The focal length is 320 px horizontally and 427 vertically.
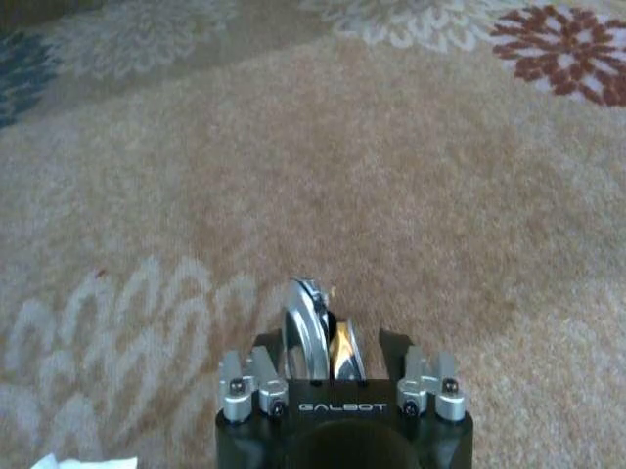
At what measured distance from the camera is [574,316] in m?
0.23

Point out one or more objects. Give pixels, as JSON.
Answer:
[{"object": "white scrap", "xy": [83, 461]}]

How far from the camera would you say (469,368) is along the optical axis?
21.6 centimetres

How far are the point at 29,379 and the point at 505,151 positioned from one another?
17.26 inches

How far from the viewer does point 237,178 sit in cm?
32.8

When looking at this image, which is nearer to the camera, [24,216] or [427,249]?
[427,249]

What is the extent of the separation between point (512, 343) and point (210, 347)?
8.57 inches

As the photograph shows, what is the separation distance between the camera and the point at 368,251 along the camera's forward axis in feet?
0.89

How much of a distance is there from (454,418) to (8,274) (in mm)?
366

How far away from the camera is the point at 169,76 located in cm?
44.1

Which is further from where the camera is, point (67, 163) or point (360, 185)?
point (67, 163)

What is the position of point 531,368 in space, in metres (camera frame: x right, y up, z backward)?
(0.146, -0.065, -0.214)

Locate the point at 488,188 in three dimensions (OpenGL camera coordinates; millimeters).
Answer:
(163, 38, -300)

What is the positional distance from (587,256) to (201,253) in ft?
1.06

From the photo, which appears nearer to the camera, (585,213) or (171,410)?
(171,410)

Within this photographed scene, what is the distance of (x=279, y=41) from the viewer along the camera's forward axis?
473mm

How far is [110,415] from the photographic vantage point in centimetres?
21.5

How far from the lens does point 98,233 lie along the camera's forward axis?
0.988 ft
